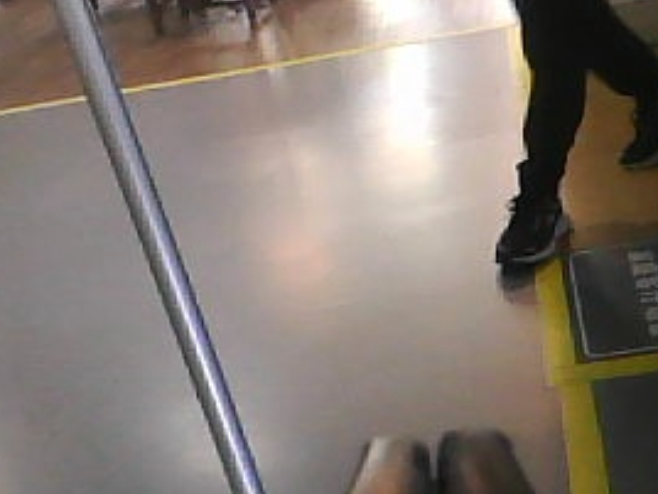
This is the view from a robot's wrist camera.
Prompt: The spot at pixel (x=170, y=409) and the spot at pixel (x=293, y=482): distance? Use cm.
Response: around 39 cm

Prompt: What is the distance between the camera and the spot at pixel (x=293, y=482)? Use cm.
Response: around 184 cm

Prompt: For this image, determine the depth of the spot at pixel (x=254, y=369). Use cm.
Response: around 221 cm

